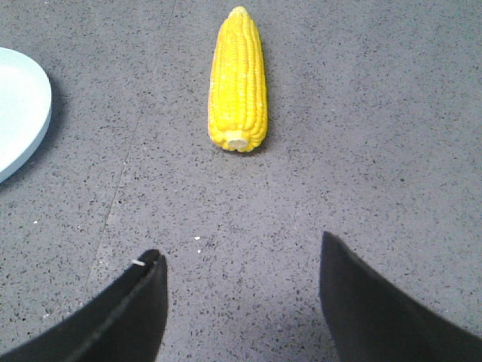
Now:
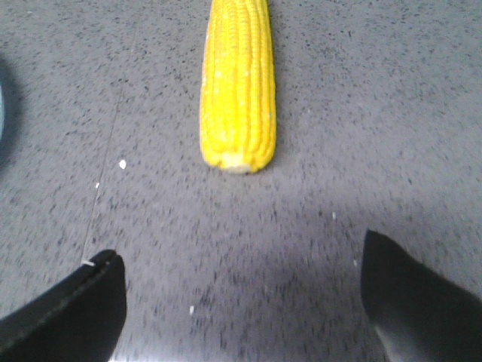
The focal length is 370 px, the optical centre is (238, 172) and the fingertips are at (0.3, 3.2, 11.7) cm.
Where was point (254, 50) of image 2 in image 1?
[250, 63]
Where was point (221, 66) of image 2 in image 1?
[225, 72]
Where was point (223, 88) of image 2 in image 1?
[226, 85]
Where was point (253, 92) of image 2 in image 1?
[249, 88]
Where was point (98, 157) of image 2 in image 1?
[125, 143]
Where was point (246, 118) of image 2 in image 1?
[244, 104]
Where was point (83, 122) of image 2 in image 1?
[114, 120]
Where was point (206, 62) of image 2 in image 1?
[213, 72]
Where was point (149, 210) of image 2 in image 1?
[165, 180]
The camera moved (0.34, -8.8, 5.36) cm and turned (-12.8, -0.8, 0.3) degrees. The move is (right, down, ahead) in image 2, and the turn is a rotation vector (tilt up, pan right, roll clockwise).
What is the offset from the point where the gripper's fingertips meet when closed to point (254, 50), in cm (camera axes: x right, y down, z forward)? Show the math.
Match in image 1: (250, 63)
Lens distortion: small
Without the rotation = (250, 63) rotated by (12.8, 0.8, -0.3) degrees = (256, -35)
Shift in y = -35 − 50 = -85 px
Pixels from centre = -35 − 172 = -207 px
Depth = (focal length × move down − pixels from centre × move ahead) ÷ shift = (370 × (-8.8) − (-207) × 5.36) ÷ (-85) = (-3256 − (-1109.52)) ÷ (-85) = -2146.48 ÷ (-85) = 25.3 cm
Right of the camera = (x − centre x) × depth ÷ focal length = (254 − 238) × 25.3 ÷ 370 = 1.1 cm
Down from the camera = (y − centre y) × depth ÷ focal length = (50 − 172) × 25.3 ÷ 370 = -8.3 cm
From the fingertips = (right, down, depth) − fingertips = (1.1, -8.3, 25.3) − (0.3, 3.2, 11.7) = (0.8, -11.5, 13.6) cm
Between the fingers? no
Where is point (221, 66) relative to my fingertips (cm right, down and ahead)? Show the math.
Match in image 1: (225, 72)
Lens distortion: small
Without the rotation = (225, 72) rotated by (12.8, 0.8, -0.3) degrees = (228, -24)
Shift in y = -24 − 66 = -90 px
Pixels from centre = -24 − 172 = -196 px
Depth = (focal length × move down − pixels from centre × move ahead) ÷ shift = (370 × (-8.8) − (-196) × 5.36) ÷ (-90) = (-3256 − (-1050.56)) ÷ (-90) = -2205.44 ÷ (-90) = 24.5 cm
Right of the camera = (x − centre x) × depth ÷ focal length = (221 − 238) × 24.5 ÷ 370 = -1.1 cm
Down from the camera = (y − centre y) × depth ÷ focal length = (66 − 172) × 24.5 ÷ 370 = -7.0 cm
From the fingertips = (right, down, depth) − fingertips = (-1.1, -7.0, 24.5) − (0.3, 3.2, 11.7) = (-1.4, -10.2, 12.8) cm
Between the fingers? no
